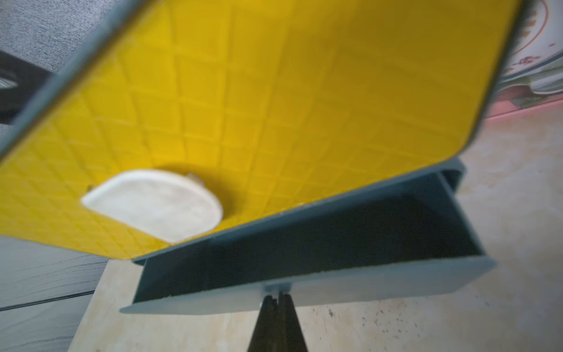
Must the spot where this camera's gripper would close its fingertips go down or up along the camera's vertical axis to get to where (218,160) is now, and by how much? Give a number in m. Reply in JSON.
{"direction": "up", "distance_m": 0.057}

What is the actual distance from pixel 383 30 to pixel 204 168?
0.052m

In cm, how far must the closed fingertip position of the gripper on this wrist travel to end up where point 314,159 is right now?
6.9

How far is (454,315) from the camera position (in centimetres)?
15.0

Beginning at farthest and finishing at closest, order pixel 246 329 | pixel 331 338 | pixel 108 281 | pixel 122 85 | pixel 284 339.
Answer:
pixel 108 281, pixel 246 329, pixel 331 338, pixel 284 339, pixel 122 85

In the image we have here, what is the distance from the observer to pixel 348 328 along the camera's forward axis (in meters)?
0.178

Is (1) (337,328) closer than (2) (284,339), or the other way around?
(2) (284,339)

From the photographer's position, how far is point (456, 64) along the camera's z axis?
0.041m

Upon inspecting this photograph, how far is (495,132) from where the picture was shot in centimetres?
19.1

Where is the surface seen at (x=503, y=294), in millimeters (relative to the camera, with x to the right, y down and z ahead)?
(165, 76, 143)

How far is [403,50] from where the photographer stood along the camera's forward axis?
0.039 m

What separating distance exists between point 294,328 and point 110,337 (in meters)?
0.436

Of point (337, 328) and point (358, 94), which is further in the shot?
point (337, 328)

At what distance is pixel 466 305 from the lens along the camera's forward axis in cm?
15.0

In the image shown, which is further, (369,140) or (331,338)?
(331,338)

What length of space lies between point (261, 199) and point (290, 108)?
3.3 centimetres

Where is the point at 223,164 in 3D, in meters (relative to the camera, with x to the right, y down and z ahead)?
(-0.016, -0.005, 0.058)

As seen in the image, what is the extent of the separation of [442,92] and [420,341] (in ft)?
0.617

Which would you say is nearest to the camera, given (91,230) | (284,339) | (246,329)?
(284,339)

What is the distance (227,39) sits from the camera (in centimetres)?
3.8

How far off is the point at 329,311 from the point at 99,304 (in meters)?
0.460

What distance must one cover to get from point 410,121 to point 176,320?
0.353 meters

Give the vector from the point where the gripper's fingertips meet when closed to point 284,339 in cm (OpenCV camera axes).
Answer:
(-0.3, -0.3, -3.0)

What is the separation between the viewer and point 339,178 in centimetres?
6.2

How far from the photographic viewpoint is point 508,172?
17.3 cm

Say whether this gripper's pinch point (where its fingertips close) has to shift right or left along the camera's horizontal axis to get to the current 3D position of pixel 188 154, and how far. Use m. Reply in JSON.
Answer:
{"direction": "left", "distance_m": 0.030}

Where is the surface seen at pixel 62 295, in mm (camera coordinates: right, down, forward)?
(-479, 233, 436)
